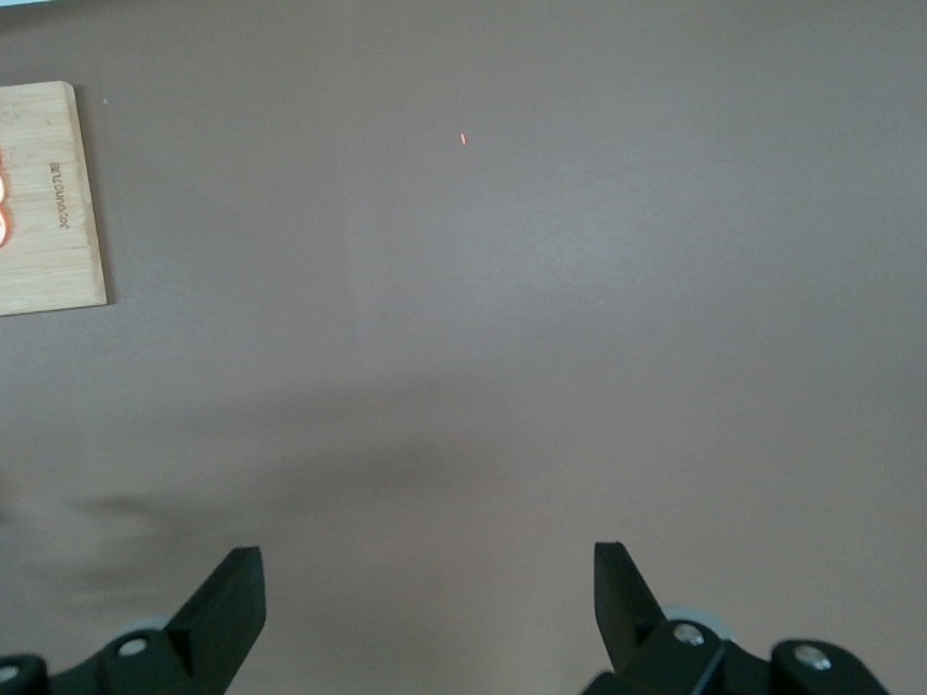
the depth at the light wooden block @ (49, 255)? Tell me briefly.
Somewhere near 616 mm.
